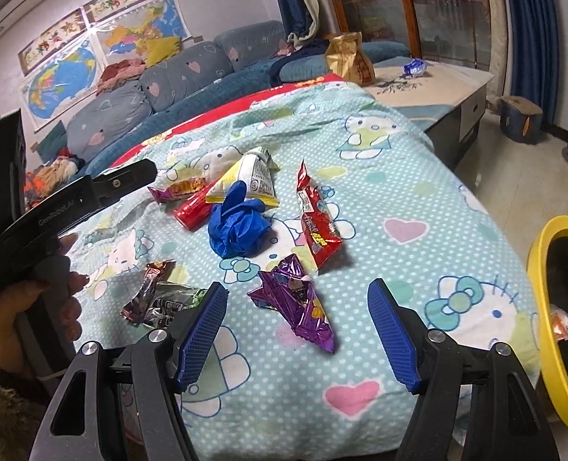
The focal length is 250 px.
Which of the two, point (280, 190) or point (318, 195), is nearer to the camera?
point (318, 195)

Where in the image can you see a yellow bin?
(538, 276)

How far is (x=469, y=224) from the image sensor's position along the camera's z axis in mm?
168

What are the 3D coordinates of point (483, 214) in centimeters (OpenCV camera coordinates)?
(18.2, -1.4, 17.7)

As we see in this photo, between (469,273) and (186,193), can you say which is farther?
(186,193)

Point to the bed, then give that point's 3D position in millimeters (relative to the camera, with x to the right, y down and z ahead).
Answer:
(375, 170), at (99, -65, 254)

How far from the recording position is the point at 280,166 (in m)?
0.318

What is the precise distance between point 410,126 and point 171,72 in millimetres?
2574

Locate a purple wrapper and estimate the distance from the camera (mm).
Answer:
(298,304), 146 mm

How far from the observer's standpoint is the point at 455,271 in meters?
0.146

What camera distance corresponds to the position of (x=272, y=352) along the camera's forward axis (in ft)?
0.495

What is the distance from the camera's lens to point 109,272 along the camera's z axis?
26.3cm

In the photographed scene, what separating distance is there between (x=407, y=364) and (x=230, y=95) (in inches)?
84.87

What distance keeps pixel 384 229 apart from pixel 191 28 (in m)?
3.212

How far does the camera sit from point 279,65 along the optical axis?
1.838 metres

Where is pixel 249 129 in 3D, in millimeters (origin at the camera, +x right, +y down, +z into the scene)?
(-60, -176, 410)

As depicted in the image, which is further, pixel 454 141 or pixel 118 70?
pixel 118 70

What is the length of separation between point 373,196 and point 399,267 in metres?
0.088

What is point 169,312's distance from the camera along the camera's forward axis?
18.3cm

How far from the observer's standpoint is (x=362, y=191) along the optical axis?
24.0 centimetres
